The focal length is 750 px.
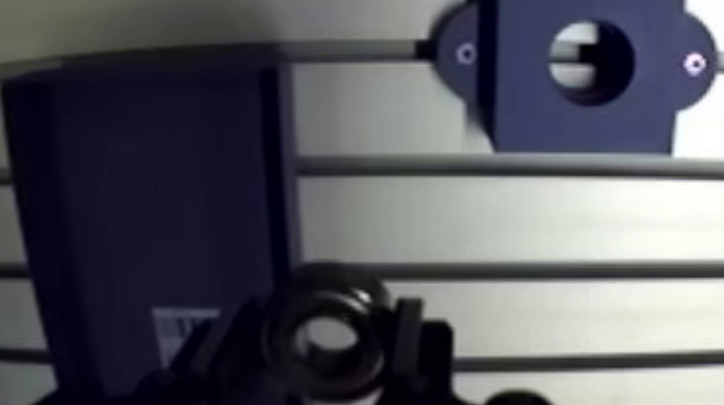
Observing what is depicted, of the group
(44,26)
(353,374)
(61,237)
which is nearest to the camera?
(353,374)

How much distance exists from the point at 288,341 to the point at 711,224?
0.761ft

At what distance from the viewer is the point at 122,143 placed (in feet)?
1.058

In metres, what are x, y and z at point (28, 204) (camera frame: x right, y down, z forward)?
(-0.150, -0.001, 0.313)

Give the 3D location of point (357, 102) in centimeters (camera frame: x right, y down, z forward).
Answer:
(-0.2, -4.2, 31.6)

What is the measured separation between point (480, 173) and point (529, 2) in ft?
0.274

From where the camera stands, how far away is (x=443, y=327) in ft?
0.534

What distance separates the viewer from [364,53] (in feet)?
1.031

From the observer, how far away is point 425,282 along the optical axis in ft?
1.120

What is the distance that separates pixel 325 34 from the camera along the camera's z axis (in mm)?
307

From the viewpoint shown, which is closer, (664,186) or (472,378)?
(664,186)

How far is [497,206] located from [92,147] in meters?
0.184

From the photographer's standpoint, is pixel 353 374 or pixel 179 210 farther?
pixel 179 210

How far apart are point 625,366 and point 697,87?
0.146 metres

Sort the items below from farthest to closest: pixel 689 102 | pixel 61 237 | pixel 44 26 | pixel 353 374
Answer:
pixel 61 237 > pixel 44 26 > pixel 689 102 > pixel 353 374

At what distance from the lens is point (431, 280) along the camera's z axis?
0.342 meters

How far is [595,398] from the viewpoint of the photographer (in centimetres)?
35.6

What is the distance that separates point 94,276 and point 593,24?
25.4 cm

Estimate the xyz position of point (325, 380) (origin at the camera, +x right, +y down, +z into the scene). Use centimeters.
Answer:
(-0.9, 4.2, 17.5)

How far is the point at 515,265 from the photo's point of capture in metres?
0.339

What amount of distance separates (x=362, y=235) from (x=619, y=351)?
13.7 centimetres

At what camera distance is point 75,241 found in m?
0.340
